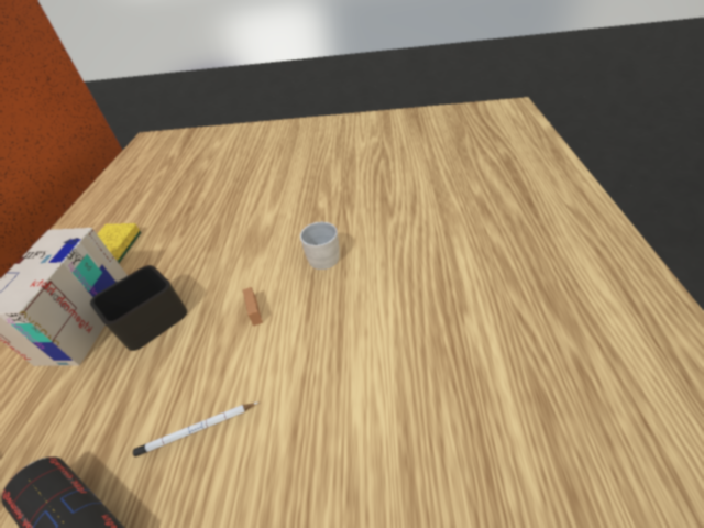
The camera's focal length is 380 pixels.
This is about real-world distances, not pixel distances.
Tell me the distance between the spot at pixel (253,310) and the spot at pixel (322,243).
17.1 centimeters
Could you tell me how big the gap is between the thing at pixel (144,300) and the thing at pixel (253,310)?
9.0 centimeters
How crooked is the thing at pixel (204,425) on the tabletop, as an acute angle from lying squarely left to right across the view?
22°
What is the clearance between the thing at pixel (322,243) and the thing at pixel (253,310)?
9.7 centimeters
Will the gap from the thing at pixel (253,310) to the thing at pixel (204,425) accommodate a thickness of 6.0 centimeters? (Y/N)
Y
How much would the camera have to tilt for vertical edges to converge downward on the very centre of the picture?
46°
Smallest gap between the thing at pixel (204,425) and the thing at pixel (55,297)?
17.2 centimeters
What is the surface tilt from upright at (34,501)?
86°
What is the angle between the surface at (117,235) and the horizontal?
1°
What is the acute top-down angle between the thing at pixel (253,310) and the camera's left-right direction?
69°
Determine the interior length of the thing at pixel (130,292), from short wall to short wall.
8.3 centimeters
